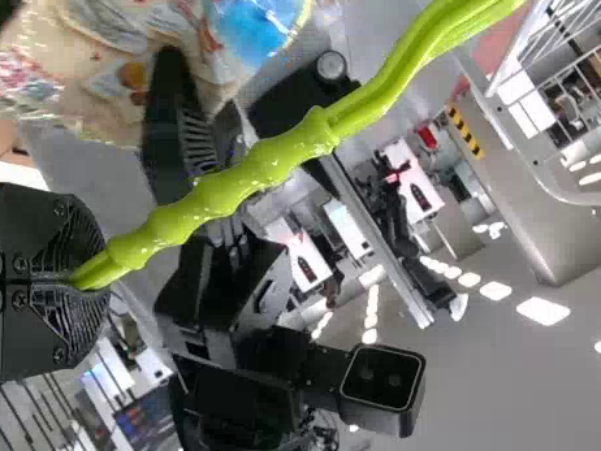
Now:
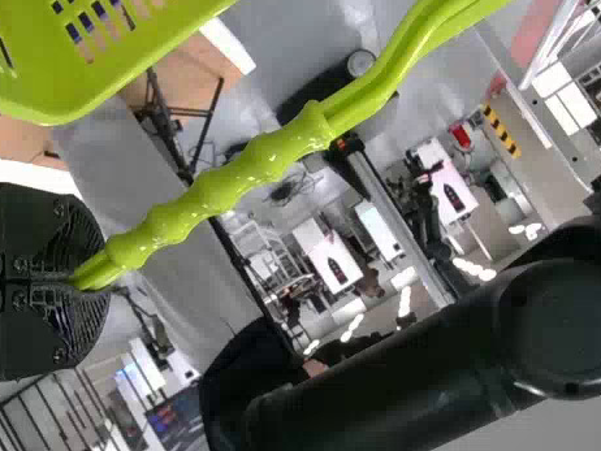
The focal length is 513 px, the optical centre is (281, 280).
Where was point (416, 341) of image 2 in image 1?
moved
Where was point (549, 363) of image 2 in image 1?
moved
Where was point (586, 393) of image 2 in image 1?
moved
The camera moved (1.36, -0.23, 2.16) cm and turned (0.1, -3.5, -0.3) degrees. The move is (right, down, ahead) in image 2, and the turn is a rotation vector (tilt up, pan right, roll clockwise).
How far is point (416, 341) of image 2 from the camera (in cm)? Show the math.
Match in image 1: it moved, so can't triangulate
Depth ≈ 31.1 cm
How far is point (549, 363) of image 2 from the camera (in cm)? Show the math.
Match in image 1: it moved, so can't triangulate
Depth ≈ 27.2 cm
